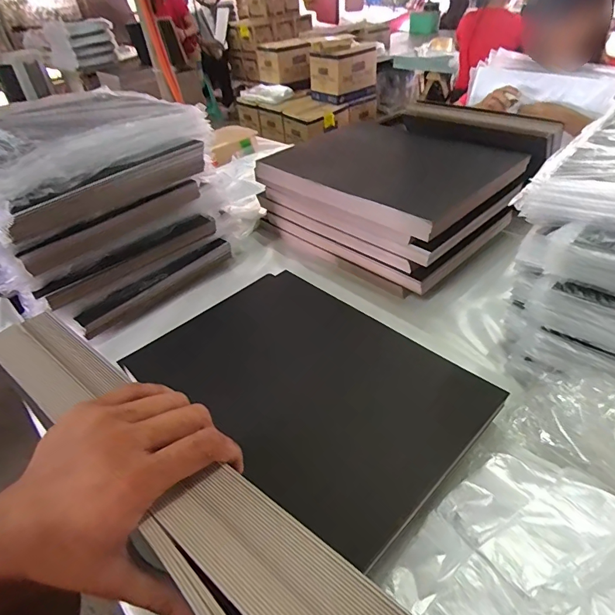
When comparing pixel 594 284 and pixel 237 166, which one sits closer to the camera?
pixel 594 284

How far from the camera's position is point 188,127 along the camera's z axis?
92.4 centimetres

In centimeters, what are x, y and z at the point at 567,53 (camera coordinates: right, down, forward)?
(81.7, -79.8, 129.4)

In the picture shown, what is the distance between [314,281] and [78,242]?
52.3cm

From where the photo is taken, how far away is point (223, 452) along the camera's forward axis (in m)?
0.225

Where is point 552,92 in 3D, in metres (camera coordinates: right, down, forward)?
(0.711, -0.624, 1.196)

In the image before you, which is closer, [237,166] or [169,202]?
[169,202]

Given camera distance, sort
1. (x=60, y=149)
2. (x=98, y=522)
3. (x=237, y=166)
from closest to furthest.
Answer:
(x=98, y=522) < (x=60, y=149) < (x=237, y=166)

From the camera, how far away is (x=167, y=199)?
0.924m

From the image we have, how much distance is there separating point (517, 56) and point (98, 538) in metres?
1.618

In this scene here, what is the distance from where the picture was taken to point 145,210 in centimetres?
89.7

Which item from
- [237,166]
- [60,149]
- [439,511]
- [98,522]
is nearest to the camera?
[98,522]

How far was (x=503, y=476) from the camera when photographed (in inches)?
21.93

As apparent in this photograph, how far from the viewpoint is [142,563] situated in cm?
20.4

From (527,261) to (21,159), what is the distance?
86.9 cm

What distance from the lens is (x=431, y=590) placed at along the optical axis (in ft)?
1.613

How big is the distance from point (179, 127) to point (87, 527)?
0.896m

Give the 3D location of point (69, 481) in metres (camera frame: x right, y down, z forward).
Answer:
(-0.118, 0.086, 0.204)

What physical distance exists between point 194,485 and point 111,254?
2.608 feet

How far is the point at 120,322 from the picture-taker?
0.917 metres

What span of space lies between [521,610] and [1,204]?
3.072ft

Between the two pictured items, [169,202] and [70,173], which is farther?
[169,202]

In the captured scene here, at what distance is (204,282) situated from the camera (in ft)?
3.326
